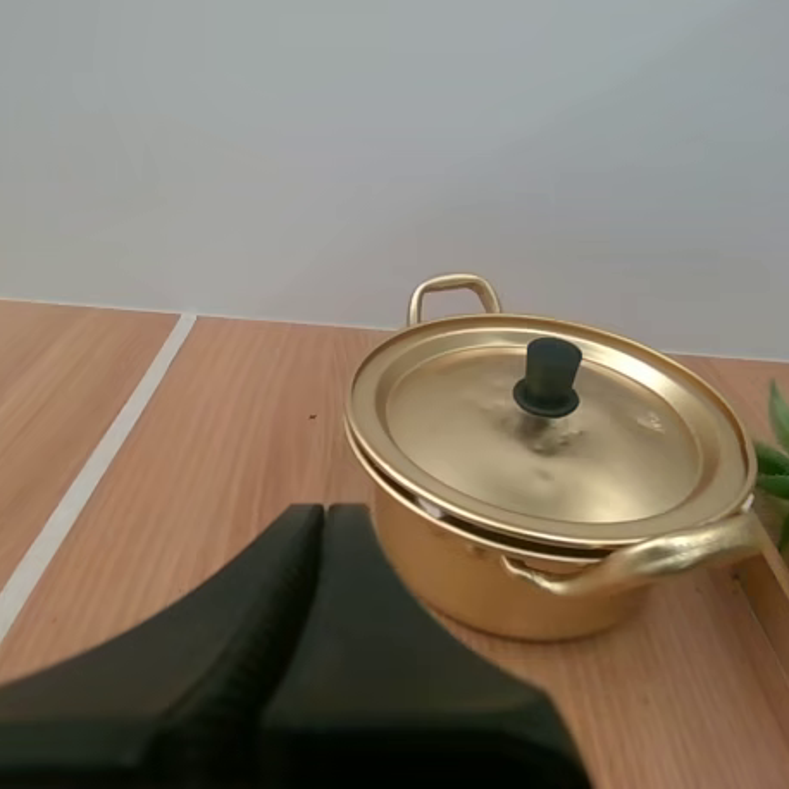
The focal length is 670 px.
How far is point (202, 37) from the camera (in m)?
0.392
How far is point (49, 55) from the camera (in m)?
0.400
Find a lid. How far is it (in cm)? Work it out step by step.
Pixel: (583, 440)
Endpoints: (368, 357), (737, 508)
Size in pixels = sqrt((737 - 368)**2 + (508 - 357)**2) = 399 px
Real size ~ 16.5 cm
Distance = focal length * real size / size in pixels = 670 * 16.5 / 399 = 27.7 cm
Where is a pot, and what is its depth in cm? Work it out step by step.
Pixel: (555, 469)
Endpoints: (349, 399), (737, 561)
Size in pixels = sqrt((737 - 349)**2 + (561 - 399)**2) = 420 px
Real size ~ 15.5 cm
Distance = focal length * real size / size in pixels = 670 * 15.5 / 420 = 24.7 cm
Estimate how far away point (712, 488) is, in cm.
24.7
